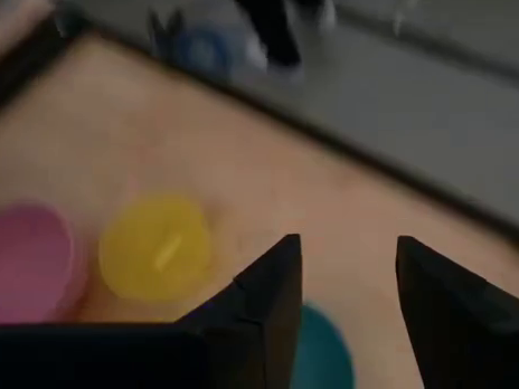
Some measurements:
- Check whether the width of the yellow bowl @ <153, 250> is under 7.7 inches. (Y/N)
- Y
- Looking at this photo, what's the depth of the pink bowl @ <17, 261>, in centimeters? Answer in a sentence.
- From where the picture was taken, the pink bowl @ <17, 261> is about 42.7 centimeters away.
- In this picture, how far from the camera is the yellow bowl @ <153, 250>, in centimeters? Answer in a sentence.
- The distance between the lens and the yellow bowl @ <153, 250> is 42.3 centimeters.
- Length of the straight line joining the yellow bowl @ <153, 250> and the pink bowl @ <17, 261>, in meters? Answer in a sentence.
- The Euclidean distance from the yellow bowl @ <153, 250> to the pink bowl @ <17, 261> measures 0.166 meters.
